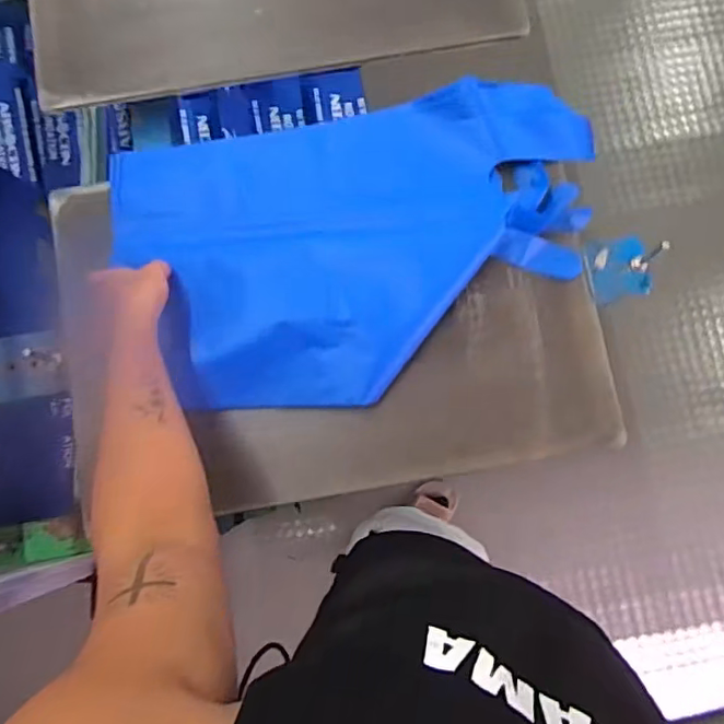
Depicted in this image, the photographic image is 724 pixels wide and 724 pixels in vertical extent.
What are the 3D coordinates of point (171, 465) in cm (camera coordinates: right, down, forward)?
(-15.4, 8.4, 50.2)

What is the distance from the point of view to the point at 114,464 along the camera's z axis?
47.2 cm

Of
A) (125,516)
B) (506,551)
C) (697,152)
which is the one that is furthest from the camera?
(697,152)

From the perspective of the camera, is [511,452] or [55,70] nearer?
[511,452]

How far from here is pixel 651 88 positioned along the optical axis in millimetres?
1671

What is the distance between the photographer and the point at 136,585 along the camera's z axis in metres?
0.368

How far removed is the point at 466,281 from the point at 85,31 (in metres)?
0.568

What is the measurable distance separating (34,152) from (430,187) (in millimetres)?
1245

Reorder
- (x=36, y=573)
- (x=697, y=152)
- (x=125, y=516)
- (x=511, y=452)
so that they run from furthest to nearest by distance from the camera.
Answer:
(x=697, y=152), (x=511, y=452), (x=36, y=573), (x=125, y=516)

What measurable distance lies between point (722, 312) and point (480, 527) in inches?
31.91

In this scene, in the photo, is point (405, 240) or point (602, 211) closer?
point (405, 240)

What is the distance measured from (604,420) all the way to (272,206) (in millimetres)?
448

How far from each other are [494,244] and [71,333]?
1.603 feet

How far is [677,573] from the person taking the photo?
141.6 centimetres

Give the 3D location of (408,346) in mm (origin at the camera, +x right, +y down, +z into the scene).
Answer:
(52, -18, 692)

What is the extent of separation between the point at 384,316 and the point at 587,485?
3.212 ft

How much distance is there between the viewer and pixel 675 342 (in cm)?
152.4

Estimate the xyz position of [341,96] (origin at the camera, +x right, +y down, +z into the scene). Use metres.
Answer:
(-0.052, -0.678, 1.590)

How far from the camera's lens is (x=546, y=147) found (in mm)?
729

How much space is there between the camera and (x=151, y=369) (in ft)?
1.770

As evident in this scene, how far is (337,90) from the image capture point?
62.71 inches

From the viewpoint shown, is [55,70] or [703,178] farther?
[703,178]

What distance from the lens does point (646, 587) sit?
1.407 m
